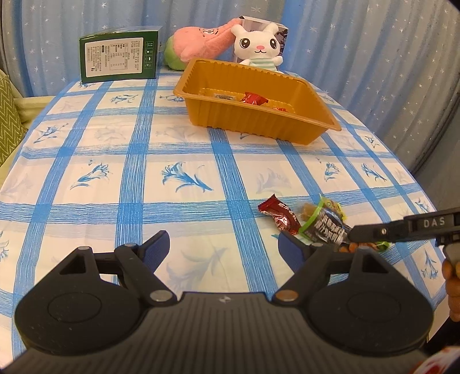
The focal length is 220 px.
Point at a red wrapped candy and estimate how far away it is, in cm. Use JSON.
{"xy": [278, 214], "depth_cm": 22.7}
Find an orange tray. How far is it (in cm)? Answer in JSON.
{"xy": [310, 111], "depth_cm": 39.6}
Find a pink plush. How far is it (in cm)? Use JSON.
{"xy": [201, 43], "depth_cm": 48.6}
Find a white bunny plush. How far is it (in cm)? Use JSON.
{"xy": [257, 47], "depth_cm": 46.2}
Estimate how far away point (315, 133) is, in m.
0.332
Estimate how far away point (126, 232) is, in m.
0.194
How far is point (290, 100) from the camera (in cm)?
46.5
